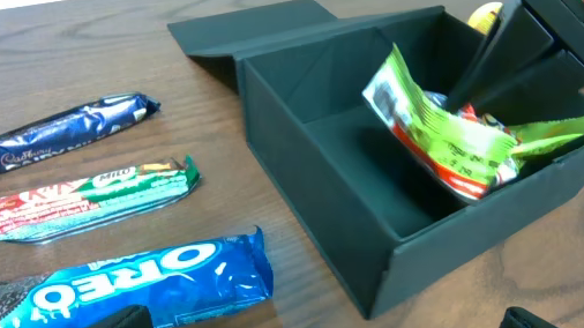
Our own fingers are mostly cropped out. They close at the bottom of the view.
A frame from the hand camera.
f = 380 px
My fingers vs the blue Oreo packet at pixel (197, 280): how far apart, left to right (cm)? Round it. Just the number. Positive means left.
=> 7
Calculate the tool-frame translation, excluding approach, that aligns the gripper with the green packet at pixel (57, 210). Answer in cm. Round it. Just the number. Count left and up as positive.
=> 17, -4
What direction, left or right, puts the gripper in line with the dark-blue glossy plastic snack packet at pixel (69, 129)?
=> left
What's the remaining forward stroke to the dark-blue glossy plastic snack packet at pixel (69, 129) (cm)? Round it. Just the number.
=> 21
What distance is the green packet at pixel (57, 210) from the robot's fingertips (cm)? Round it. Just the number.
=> 22
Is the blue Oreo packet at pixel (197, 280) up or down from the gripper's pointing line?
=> down
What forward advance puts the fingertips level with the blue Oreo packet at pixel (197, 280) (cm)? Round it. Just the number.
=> 9
